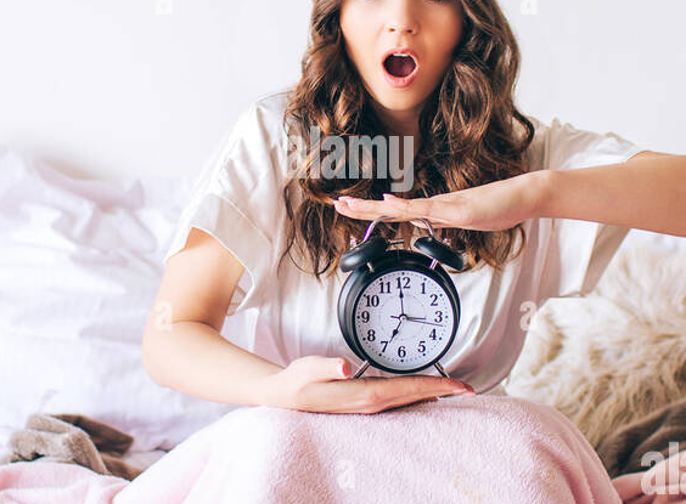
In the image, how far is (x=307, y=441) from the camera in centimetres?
118

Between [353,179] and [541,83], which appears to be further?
[541,83]

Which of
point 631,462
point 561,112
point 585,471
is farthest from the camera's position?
point 561,112

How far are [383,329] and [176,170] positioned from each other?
96cm

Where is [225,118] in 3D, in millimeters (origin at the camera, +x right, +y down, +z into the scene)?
(-231, -264, 2144)

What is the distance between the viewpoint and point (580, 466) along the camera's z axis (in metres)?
1.22

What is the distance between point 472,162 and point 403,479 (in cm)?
45

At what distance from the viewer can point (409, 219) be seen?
4.12ft

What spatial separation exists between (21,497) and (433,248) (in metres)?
0.65

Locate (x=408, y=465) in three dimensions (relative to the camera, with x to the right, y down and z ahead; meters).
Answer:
(0.07, 0.23, 1.17)

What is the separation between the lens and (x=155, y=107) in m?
2.16

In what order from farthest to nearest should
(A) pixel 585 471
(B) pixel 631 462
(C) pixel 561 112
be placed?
(C) pixel 561 112 → (B) pixel 631 462 → (A) pixel 585 471

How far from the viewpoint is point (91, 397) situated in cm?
185

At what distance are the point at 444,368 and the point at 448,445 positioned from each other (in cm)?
27

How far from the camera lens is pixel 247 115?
4.83 ft

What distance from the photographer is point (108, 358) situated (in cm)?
188

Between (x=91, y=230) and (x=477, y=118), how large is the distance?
0.90 meters

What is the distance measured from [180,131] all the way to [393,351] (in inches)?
38.2

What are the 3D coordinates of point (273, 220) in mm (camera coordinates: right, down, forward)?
(-91, -42, 1430)

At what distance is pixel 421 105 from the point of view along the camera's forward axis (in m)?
1.46

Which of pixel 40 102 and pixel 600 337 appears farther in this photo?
pixel 40 102

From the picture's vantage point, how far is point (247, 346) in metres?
1.64

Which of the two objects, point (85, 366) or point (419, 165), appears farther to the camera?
point (85, 366)
